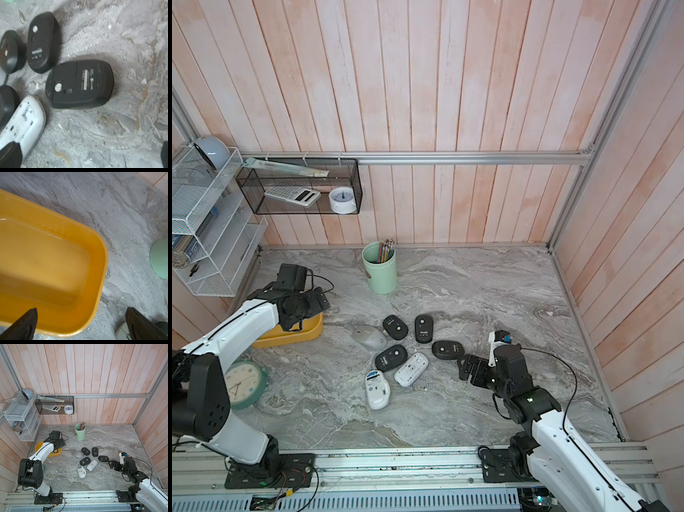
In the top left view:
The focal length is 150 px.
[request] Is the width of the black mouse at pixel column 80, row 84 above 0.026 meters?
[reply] Yep.
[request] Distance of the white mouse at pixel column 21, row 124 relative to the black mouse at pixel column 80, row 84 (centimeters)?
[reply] Estimated: 11.6 centimeters.
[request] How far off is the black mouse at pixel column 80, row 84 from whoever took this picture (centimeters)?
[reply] Its depth is about 18.6 centimeters.
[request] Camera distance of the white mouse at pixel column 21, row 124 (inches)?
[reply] It's 8.9 inches away.
